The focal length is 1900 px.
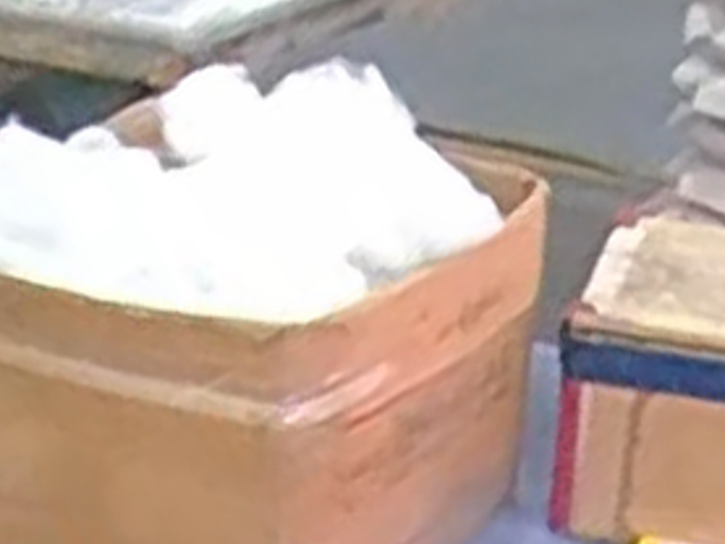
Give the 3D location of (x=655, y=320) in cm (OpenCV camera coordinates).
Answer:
(16.2, 2.7, 106.8)

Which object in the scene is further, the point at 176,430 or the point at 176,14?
the point at 176,14

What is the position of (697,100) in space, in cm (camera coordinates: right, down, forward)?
(32.3, -16.6, 187.0)

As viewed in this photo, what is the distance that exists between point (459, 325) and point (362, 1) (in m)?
1.806

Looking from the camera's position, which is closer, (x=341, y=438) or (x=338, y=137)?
(x=341, y=438)

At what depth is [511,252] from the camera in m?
0.989

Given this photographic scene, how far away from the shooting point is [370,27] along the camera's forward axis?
2728mm

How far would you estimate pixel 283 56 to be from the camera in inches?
98.10

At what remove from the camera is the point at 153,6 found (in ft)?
7.896

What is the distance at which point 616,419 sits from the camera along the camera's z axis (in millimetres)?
1057

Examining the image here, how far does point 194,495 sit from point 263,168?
209 mm

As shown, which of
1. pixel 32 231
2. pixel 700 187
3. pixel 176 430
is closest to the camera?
pixel 176 430

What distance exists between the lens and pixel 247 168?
1.006 meters

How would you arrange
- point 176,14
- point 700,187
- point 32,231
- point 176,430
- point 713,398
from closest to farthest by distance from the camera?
point 176,430 < point 32,231 < point 713,398 < point 700,187 < point 176,14

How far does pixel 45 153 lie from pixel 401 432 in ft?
0.738

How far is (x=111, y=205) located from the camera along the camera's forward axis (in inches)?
37.17

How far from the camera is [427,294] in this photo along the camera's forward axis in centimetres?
90.7

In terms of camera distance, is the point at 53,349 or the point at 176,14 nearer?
the point at 53,349

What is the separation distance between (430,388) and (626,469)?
17.6 cm

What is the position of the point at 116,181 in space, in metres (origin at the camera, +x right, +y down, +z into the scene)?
(-0.123, -0.045, 0.947)

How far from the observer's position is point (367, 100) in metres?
1.058

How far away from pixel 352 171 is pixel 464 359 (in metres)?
0.134

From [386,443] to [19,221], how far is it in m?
0.215
